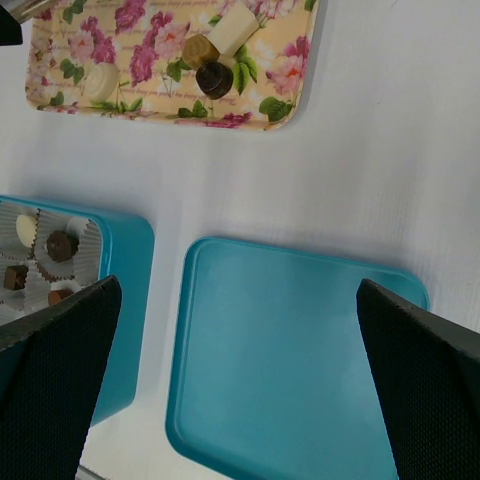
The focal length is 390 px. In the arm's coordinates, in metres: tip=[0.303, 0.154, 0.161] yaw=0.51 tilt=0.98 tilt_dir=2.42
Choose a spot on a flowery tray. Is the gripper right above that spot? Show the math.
Flowery tray: pixel (139, 35)
Going straight down, the gripper lands at: (331, 270)
Gap right in the image ≈ -0.166 m
Gap up in the image ≈ 0.204 m
Image right, in the arm's axes = (cos(yaw), sin(yaw)) = (cos(0.51), sin(0.51)) = (0.873, 0.488)
Image up, in the arm's axes = (-sin(yaw), cos(yaw)) = (-0.488, 0.873)
Move = gap right × image right + gap up × image up = -0.166 × (0.873, 0.488) + 0.204 × (-0.488, 0.873) = (-0.244, 0.097) m
New position = tip + move = (0.303, 0.154) + (-0.244, 0.097) = (0.059, 0.251) m
Length of the move = √((-0.244)² + 0.097²) = 0.263 m
Lined up (within 0.02 m)? 0.263 ≥ 0.02, so no
